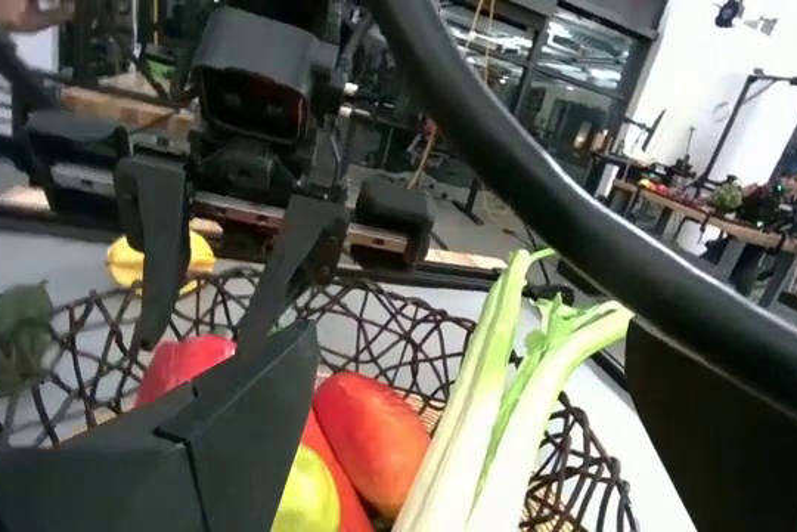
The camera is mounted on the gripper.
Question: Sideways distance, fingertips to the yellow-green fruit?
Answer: left: 6.7 centimetres

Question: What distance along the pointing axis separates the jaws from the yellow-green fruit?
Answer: 6.3 centimetres

